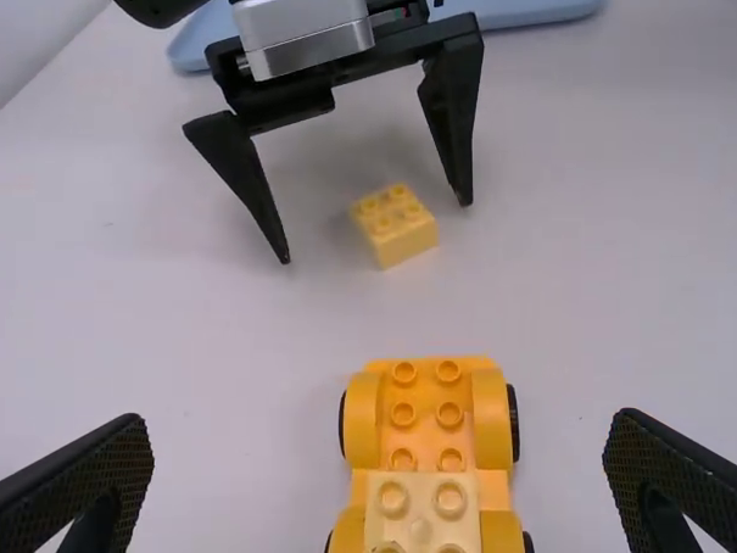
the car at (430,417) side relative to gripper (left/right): Right.
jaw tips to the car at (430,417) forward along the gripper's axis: 5.6 cm.
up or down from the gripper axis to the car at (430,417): Down.
